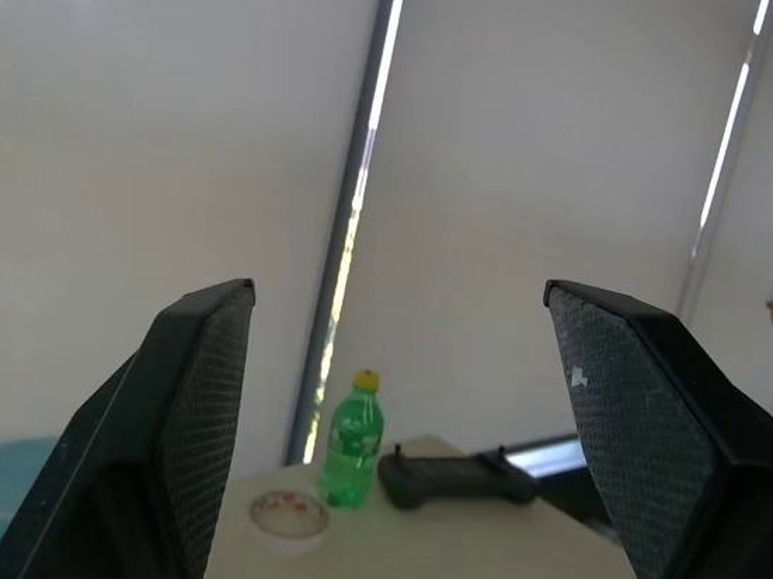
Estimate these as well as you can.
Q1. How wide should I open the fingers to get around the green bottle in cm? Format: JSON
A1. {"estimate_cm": 6.2}

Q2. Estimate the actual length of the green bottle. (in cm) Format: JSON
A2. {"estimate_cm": 16.0}

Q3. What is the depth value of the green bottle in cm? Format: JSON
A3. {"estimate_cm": 63.1}

